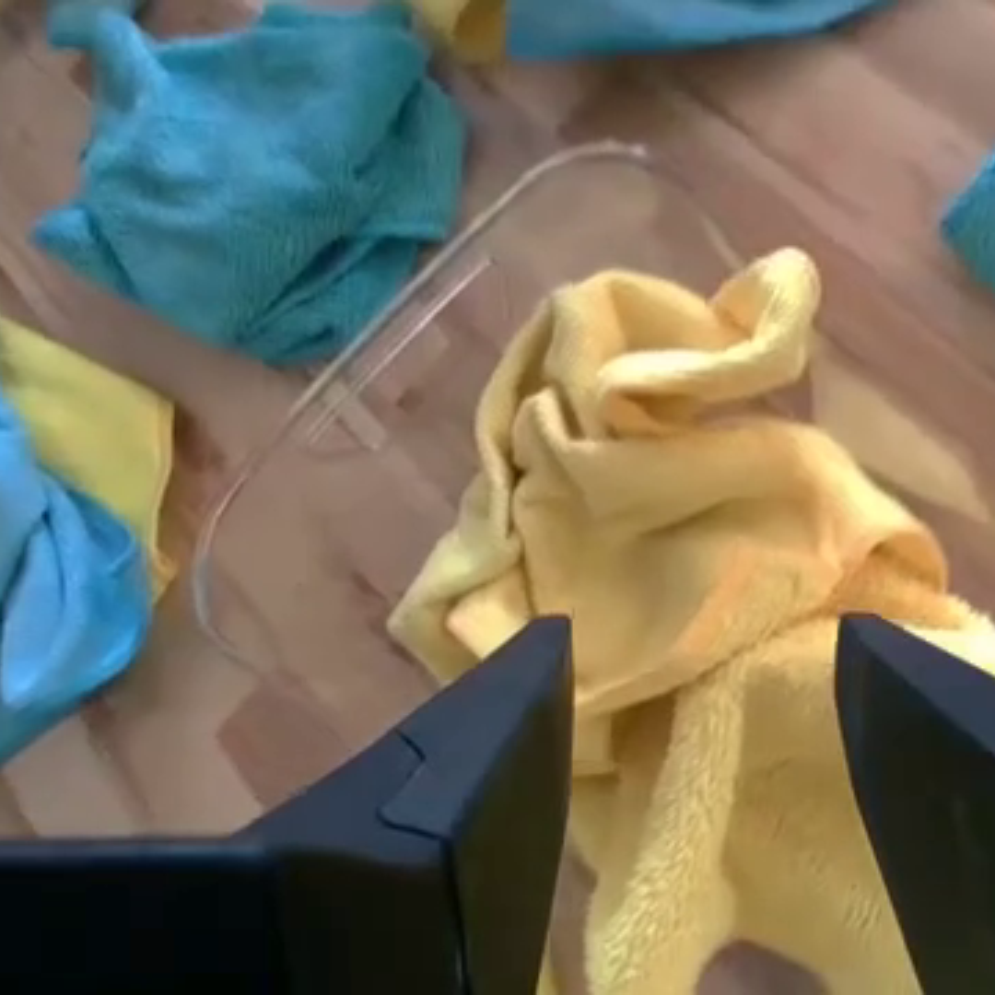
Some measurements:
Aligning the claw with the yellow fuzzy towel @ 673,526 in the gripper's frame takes 1 mm to the right and 42 mm down.
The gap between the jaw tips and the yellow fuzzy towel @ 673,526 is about 148 mm.
